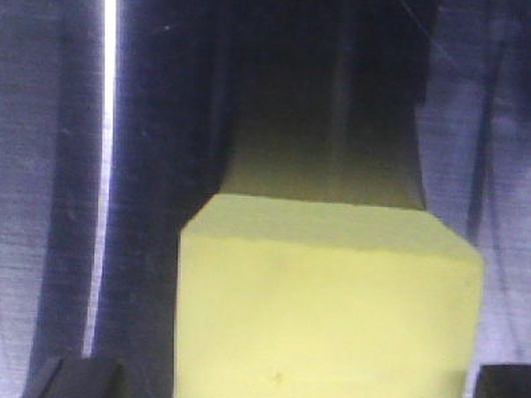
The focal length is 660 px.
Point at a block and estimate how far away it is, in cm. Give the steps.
Position in the image: (329, 315)
Opposite edges: (176, 355), (463, 377)
Apparent size = sqrt((463 - 176)^2 + (377 - 355)^2) = 288 px
Real size ≈ 5.5 cm
Distance = focal length * real size / apparent size = 660 * 5.5 / 288 = 12.6 cm
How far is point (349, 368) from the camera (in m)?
0.123
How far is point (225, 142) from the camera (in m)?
0.183
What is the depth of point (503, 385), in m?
0.104
